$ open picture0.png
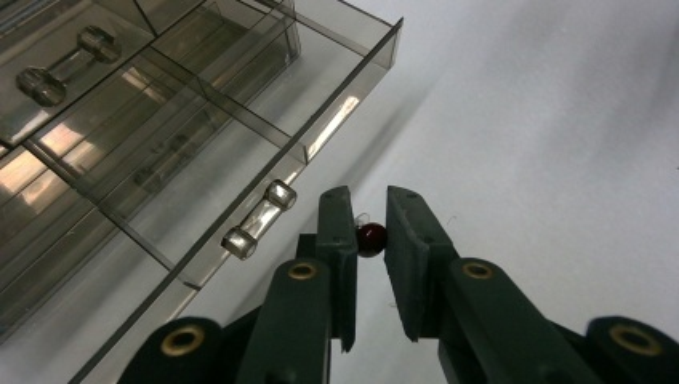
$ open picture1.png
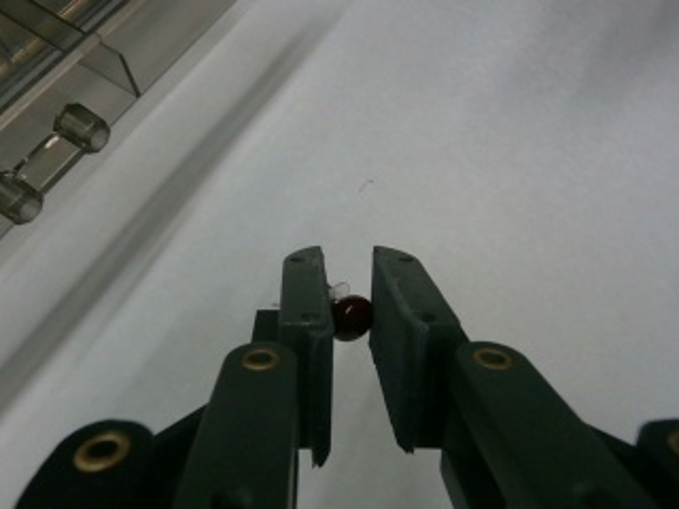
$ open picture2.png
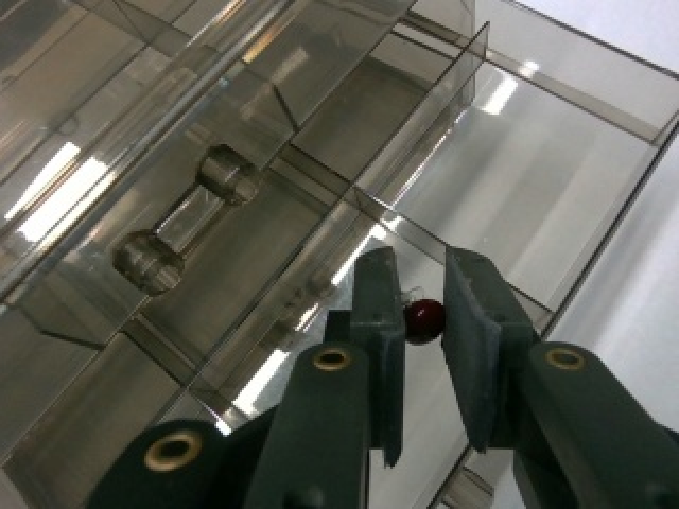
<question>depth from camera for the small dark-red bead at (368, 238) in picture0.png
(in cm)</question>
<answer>It's 9.0 centimetres away.</answer>
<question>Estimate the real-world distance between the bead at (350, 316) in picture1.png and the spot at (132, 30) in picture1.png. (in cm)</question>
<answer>9.9 centimetres</answer>
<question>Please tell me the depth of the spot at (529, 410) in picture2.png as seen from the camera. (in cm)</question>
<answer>The depth is 6.9 centimetres.</answer>
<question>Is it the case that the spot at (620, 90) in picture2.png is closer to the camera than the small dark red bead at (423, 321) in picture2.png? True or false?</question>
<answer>False</answer>
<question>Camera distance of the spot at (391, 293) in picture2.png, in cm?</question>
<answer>Around 8.6 centimetres.</answer>
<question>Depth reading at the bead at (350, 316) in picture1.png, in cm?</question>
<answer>I'd estimate 8.8 centimetres.</answer>
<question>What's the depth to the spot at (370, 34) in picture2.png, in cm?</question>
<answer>Depth: 12.6 centimetres.</answer>
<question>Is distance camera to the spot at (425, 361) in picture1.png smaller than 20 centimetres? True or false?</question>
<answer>True</answer>
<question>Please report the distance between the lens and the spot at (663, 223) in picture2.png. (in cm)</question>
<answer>The depth is 16.0 centimetres.</answer>
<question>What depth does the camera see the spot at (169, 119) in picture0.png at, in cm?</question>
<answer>17.9 centimetres, roughly.</answer>
